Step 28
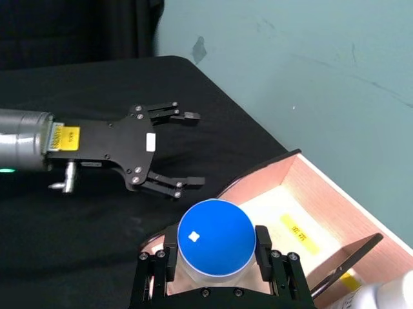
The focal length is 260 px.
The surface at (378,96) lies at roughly 0.343 m from the camera.
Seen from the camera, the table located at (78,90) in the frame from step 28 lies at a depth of 0.548 m.
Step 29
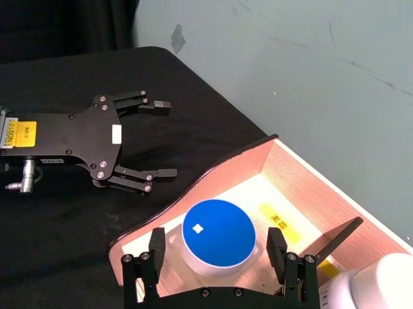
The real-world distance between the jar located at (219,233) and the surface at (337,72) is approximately 0.299 m.
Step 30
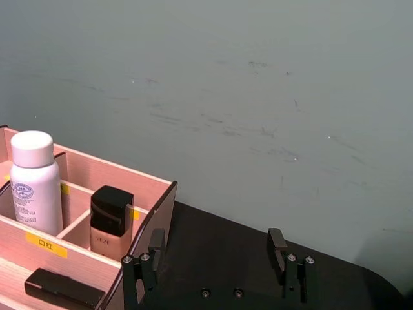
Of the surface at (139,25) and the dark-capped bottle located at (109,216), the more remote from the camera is the surface at (139,25).
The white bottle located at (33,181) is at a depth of 0.249 m.
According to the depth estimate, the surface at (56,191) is 0.275 m from the camera.
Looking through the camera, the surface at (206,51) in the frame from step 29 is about 0.578 m away.
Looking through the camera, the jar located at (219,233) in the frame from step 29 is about 0.178 m away.
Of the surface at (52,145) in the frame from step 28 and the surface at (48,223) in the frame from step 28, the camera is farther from the surface at (48,223) in the frame from step 28.
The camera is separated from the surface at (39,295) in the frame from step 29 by 0.254 m.
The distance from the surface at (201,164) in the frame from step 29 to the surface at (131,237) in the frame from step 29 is 0.215 m.
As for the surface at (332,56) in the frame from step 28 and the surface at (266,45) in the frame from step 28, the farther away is the surface at (266,45) in the frame from step 28.
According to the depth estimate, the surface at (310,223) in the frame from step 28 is 0.278 m from the camera.
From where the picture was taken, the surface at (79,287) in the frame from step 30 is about 0.254 m away.
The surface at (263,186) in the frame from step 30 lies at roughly 0.467 m from the camera.
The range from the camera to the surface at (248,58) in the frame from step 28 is 0.534 m.
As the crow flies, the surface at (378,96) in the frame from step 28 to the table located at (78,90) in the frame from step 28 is 0.553 m.
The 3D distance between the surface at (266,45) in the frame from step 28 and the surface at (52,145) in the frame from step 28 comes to 0.412 m.
